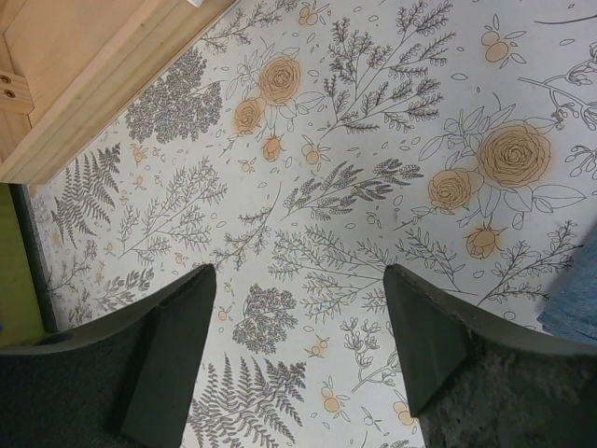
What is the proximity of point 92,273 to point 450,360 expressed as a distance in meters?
0.437

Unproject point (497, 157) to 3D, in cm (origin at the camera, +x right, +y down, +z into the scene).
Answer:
(12.1, -4.4, 22.5)

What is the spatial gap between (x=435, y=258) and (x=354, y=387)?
0.116 metres

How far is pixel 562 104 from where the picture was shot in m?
0.208

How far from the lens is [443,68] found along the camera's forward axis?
9.36 inches

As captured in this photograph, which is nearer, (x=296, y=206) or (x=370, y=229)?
(x=370, y=229)

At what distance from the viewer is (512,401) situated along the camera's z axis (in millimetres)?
61

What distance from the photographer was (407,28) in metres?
0.248

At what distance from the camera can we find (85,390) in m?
0.062

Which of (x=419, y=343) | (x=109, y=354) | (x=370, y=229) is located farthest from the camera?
(x=370, y=229)

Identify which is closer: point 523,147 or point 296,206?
point 523,147

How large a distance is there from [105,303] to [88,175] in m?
0.150

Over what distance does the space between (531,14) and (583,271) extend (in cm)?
15.2

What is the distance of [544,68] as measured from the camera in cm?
21.2

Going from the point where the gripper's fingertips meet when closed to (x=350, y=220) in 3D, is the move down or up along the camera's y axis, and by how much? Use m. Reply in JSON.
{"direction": "up", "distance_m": 0.024}

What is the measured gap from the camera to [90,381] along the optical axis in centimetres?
6.4

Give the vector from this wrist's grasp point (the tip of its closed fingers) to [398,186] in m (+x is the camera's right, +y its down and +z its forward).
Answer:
(0.068, -0.048, 0.105)

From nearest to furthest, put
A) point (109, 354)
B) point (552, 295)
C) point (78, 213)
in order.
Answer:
point (109, 354), point (552, 295), point (78, 213)

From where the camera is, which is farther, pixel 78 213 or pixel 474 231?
pixel 78 213

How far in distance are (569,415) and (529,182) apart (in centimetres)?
19.9

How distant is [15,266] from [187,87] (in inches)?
12.03

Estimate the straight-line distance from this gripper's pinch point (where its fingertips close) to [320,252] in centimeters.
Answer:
13.5

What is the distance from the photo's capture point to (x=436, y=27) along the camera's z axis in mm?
239

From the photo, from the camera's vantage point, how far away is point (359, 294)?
0.886ft

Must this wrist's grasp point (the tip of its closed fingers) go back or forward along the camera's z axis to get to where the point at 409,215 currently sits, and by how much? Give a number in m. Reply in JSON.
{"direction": "forward", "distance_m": 0.102}

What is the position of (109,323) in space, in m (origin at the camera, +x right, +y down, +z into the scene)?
(-0.046, 0.023, 0.087)

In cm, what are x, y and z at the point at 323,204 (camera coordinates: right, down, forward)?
(1.6, -1.8, 28.2)
